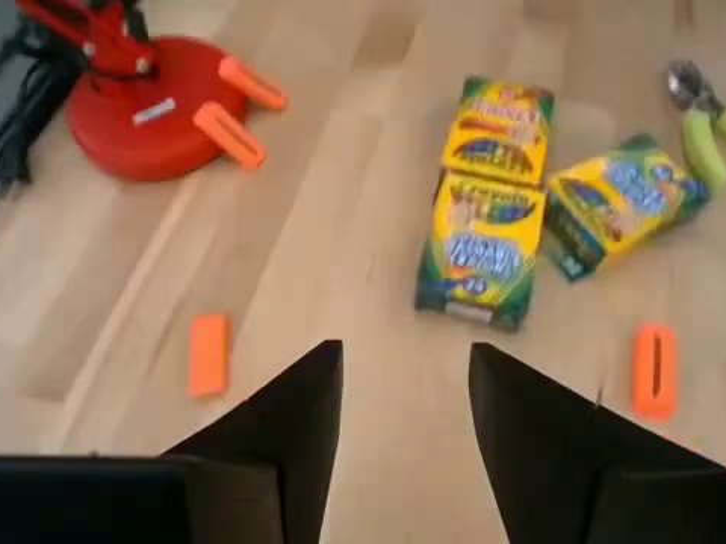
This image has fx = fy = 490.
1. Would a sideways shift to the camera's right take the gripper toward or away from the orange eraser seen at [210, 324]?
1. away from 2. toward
1
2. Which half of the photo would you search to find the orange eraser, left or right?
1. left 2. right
1
